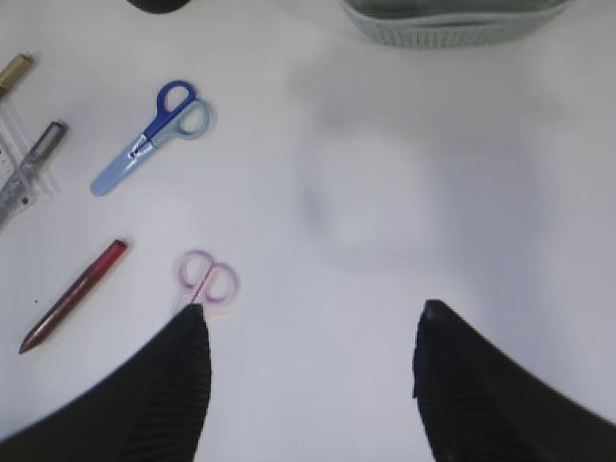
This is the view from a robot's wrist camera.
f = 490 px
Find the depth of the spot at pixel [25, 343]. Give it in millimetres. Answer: 423 millimetres
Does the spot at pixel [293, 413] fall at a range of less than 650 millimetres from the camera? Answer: Yes
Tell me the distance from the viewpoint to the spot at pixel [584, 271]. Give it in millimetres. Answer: 341 millimetres
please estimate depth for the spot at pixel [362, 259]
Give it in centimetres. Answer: 37.4 centimetres
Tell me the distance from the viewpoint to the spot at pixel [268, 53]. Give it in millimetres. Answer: 384 millimetres
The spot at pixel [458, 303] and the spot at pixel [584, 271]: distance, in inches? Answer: 3.4 inches
